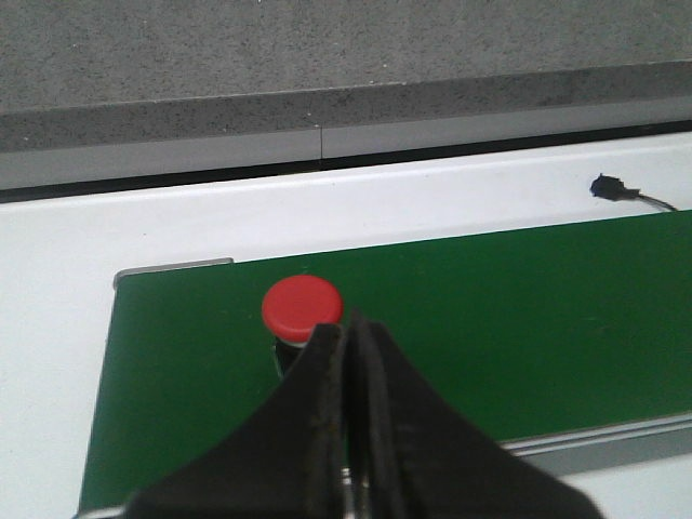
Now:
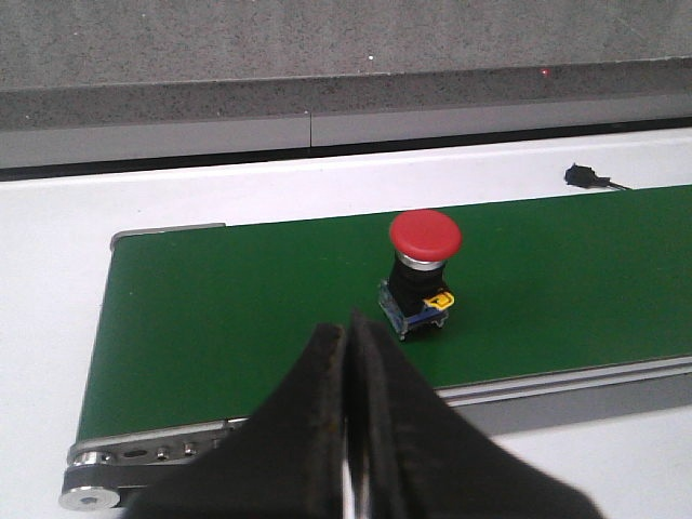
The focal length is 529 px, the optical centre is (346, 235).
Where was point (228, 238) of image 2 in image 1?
[235, 277]
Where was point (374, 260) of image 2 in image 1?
[390, 300]
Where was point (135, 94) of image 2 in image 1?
[137, 113]
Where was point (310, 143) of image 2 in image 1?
[322, 155]
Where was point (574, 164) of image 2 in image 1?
[601, 175]
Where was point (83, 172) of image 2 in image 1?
[87, 191]
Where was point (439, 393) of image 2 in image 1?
hidden
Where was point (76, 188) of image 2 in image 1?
[80, 209]
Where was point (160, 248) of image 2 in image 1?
[164, 289]
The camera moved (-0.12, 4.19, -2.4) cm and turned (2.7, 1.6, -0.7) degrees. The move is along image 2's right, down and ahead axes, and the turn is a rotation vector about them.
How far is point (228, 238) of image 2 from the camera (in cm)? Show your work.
In image 1: (235, 277)
Lens distortion: small
Without the rotation = (235, 277) rotated by (-2.7, -1.6, 0.7) degrees = (218, 301)
Disparity in y = 301 - 238 = 63 px
Pixels from centre = 301 - 235 = 66 px
Depth = (focal length × move down - pixels from centre × move ahead) / disparity = (529 × 4.19 - 66 × (-2.4)) / 63 = (2216.51 - (-158.4)) / 63 = 2374.91 / 63 = 37.7 cm
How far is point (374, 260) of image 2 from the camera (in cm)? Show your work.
In image 1: (390, 300)
Lens distortion: small
Without the rotation = (390, 300) rotated by (-2.7, -1.6, 0.7) degrees = (374, 326)
Disparity in y = 326 - 260 = 66 px
Pixels from centre = 326 - 235 = 91 px
Depth = (focal length × move down - pixels from centre × move ahead) / disparity = (529 × 4.19 - 91 × (-2.4)) / 66 = (2216.51 - (-218.4)) / 66 = 2434.91 / 66 = 36.9 cm
